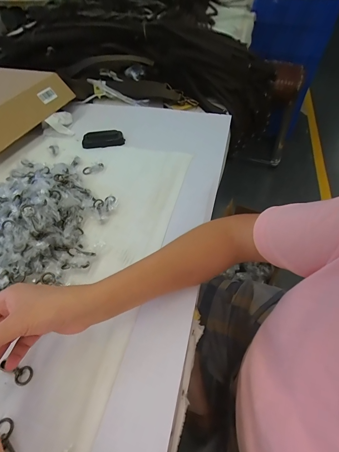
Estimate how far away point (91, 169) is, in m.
0.580
